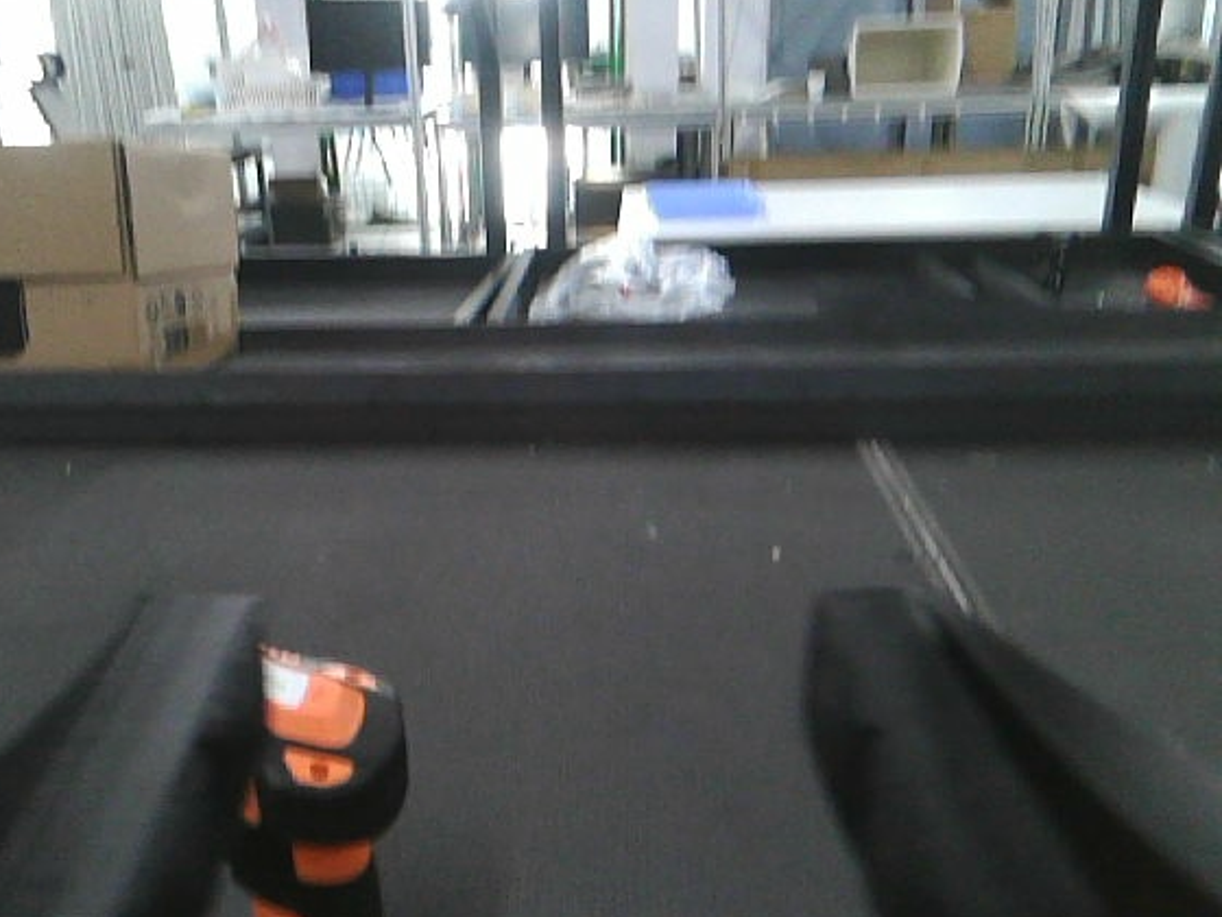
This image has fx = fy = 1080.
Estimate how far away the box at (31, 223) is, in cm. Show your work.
Actual size ≈ 12.1 cm
Edge pixels: (31, 149), (31, 278)
Apparent size = 278 − 149 = 129 px
Distance = focal length × actual size / apparent size = 1080 × 12.1 / 129 = 101.3 cm
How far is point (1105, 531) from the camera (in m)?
0.794
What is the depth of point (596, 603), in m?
0.731
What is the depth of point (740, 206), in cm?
231.2
